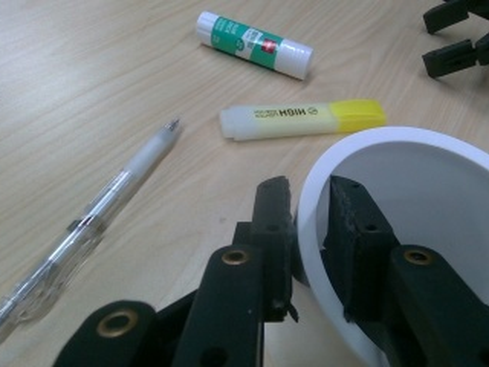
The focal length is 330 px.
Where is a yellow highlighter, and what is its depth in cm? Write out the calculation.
Position in the image: (251, 123)
Endpoints: (222, 124), (384, 115)
Size in the image = sqrt((384 - 222)**2 + (124 - 115)**2) = 162 px
True size ~ 11.9 cm
Distance from the camera = focal length * true size / size in the image = 330 * 11.9 / 162 = 24.2 cm
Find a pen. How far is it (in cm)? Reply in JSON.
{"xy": [34, 294], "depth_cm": 14.8}
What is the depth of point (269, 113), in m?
0.225
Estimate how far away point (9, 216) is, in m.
0.172
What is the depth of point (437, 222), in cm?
14.0
